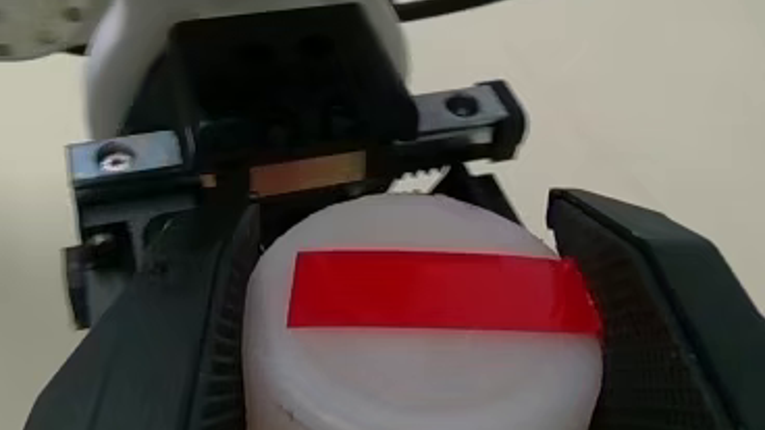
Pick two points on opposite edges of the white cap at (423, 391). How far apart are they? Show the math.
Actual size ≈ 3.4 cm
Edge pixels: (246, 391), (597, 391)
Size in the image = 597 - 246 = 351 px
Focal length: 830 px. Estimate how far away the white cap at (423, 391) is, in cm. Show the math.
Distance = focal length * actual size / size in the image = 830 * 3.4 / 351 = 8.0 cm
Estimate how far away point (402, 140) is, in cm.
14.2
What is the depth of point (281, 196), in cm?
14.1
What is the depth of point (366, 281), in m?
0.083
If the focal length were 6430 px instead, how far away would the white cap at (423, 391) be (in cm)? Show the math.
Distance = focal length * actual size / size in the image = 6430 * 3.4 / 351 = 62.3 cm
